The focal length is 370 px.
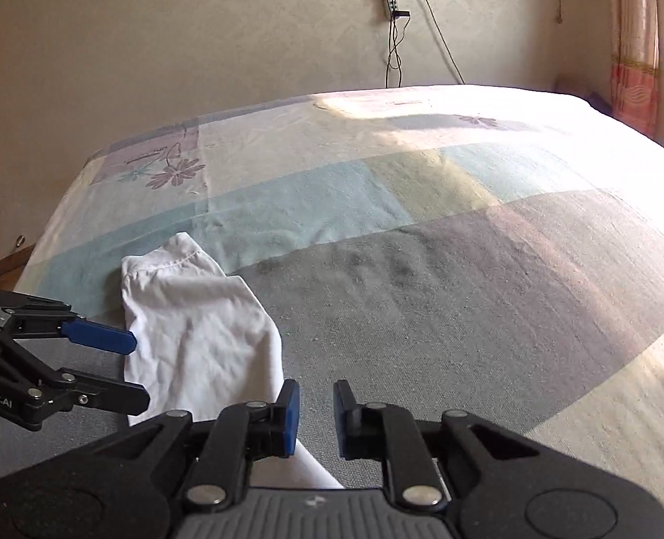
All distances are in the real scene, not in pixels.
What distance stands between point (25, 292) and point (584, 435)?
60.0 centimetres

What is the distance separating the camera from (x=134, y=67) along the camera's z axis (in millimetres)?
1094

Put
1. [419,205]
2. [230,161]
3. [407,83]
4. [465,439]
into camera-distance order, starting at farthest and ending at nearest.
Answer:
[407,83]
[230,161]
[419,205]
[465,439]

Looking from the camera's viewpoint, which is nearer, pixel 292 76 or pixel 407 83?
pixel 292 76

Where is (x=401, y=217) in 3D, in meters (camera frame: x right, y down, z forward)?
(0.074, -0.057, 0.388)

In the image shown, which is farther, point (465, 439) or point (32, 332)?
point (32, 332)

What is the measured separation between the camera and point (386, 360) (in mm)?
246

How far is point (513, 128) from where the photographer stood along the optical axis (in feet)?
2.115

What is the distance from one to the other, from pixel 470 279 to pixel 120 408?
28.3 cm

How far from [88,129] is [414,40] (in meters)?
1.431

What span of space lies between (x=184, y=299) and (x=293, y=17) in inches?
53.39

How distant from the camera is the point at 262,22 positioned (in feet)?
3.821

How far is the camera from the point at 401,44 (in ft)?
4.533

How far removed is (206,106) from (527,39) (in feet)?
5.617

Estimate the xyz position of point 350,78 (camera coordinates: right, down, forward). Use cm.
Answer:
(8.5, -82.4, 141.7)

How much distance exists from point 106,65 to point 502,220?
4.711 feet

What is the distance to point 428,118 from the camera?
26.28 inches

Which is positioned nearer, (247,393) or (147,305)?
(247,393)

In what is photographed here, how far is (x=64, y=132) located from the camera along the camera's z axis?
1117mm

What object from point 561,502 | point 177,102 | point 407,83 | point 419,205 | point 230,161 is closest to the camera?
point 561,502

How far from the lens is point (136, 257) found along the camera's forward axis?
354 millimetres

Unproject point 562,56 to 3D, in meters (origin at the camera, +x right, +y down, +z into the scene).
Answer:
(1.408, -1.342, 1.627)

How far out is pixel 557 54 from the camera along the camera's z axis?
1611 mm
